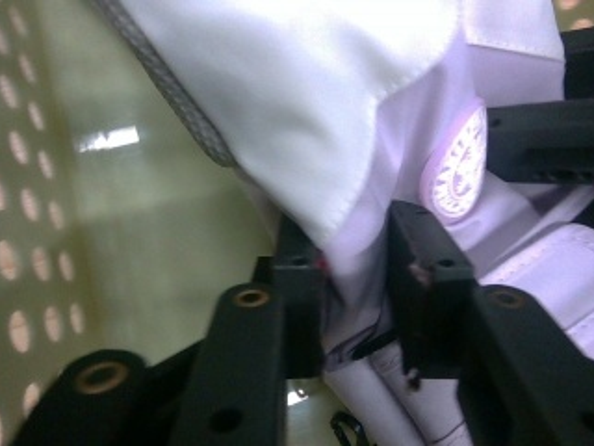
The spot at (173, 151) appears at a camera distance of 18 centimeters.
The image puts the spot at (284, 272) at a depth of 7 centimeters.
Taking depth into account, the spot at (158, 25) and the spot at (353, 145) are 4 centimeters apart.
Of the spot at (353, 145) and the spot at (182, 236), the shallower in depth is the spot at (353, 145).
